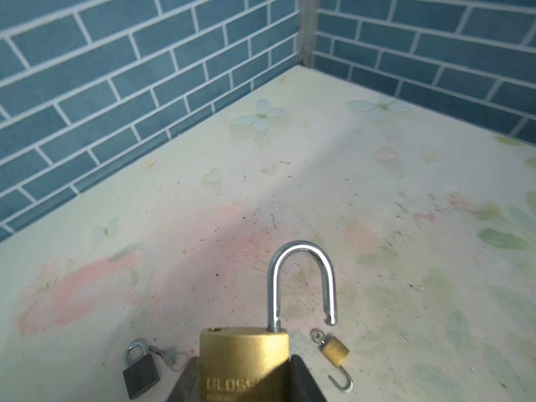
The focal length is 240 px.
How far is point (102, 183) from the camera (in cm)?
45.2
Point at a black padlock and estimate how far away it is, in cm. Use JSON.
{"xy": [141, 373], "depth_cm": 25.3}
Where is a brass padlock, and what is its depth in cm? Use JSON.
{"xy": [244, 356], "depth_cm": 8.9}
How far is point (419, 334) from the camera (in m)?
0.251
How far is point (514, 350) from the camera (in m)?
0.233
